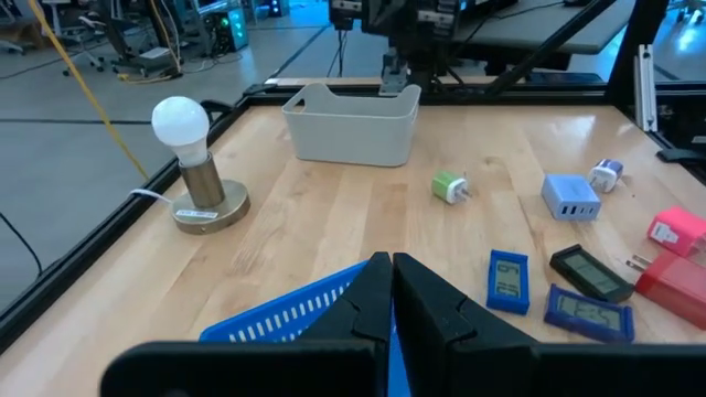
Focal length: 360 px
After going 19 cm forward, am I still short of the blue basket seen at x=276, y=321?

Nope

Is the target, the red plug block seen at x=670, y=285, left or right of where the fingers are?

Right

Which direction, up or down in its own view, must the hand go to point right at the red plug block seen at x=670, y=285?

Down

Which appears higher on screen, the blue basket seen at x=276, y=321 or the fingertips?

The fingertips

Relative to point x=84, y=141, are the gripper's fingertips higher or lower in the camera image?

Lower

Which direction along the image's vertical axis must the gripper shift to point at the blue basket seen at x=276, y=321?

Down

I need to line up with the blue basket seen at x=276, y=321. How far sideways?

Left by 7.4 cm

